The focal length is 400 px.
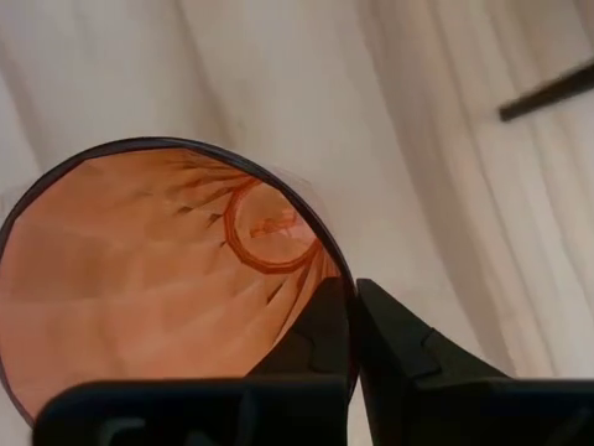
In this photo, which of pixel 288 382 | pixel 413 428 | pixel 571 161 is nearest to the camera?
pixel 288 382

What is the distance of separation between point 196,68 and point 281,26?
0.067 metres

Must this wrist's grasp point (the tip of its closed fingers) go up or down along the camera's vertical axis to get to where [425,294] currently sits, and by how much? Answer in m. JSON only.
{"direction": "down", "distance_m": 0.032}

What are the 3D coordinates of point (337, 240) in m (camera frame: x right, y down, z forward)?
(0.029, 0.013, 0.287)

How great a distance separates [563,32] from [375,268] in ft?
0.684

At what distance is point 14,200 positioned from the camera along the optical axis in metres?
0.302

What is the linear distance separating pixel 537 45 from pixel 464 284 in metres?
0.174

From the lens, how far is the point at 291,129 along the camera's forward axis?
28.4 cm

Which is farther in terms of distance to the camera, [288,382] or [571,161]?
[571,161]

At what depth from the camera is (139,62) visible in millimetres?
290

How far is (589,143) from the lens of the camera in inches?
10.64

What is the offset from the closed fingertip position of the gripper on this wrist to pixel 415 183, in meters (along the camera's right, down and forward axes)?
(0.067, -0.047, 0.172)

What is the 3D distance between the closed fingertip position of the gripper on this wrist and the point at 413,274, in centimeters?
19.0

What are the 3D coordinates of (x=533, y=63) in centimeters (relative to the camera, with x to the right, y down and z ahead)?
(16.4, -11.0, 27.0)

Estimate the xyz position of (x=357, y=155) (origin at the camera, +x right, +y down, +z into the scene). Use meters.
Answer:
(0.042, -0.047, 0.282)

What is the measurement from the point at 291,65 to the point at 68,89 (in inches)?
6.29

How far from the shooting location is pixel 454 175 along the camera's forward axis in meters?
0.278

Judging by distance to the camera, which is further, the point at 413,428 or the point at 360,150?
the point at 360,150

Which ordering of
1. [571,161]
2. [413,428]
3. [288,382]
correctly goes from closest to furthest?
[288,382]
[413,428]
[571,161]

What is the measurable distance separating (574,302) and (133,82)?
35.4cm

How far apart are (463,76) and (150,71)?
8.63 inches

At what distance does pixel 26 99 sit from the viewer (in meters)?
0.297

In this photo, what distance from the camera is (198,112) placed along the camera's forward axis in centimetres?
28.8

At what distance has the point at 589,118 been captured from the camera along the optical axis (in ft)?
0.883

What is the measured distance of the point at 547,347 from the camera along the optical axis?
283mm

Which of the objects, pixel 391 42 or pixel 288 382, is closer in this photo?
pixel 288 382

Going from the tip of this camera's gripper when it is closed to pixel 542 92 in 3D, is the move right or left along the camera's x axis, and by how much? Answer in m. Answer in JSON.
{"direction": "right", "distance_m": 0.123}
